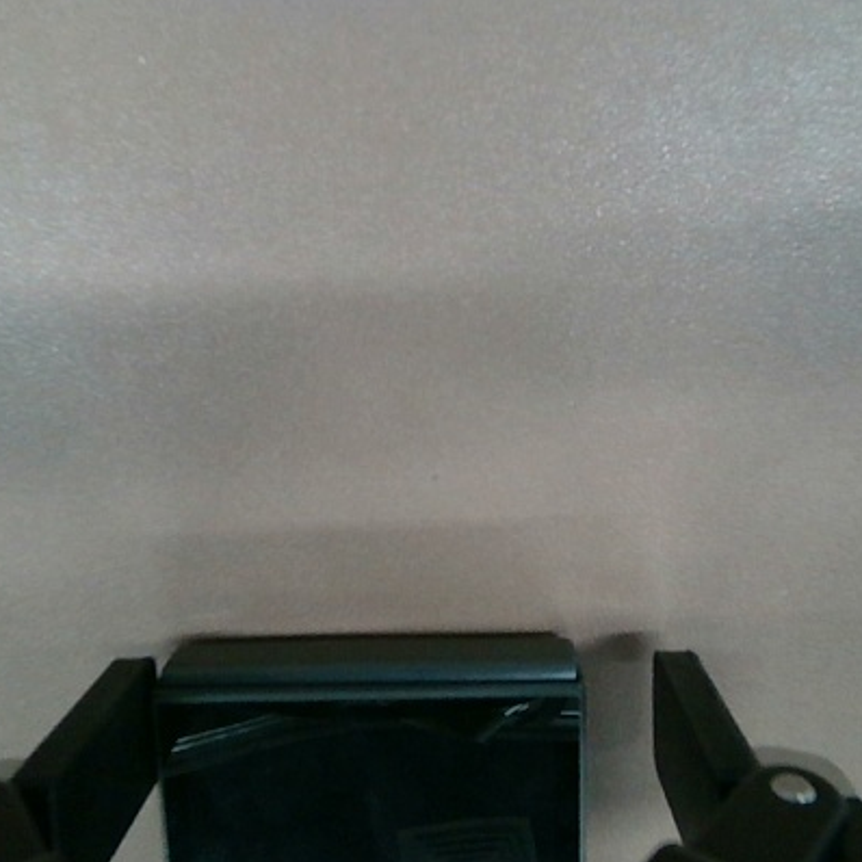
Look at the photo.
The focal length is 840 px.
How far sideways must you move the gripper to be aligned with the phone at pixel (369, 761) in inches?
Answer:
left 0.2
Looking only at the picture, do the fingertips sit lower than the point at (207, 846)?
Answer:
no
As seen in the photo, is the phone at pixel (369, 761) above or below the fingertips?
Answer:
below
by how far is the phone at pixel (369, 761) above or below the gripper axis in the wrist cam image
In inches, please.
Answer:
down 0.1
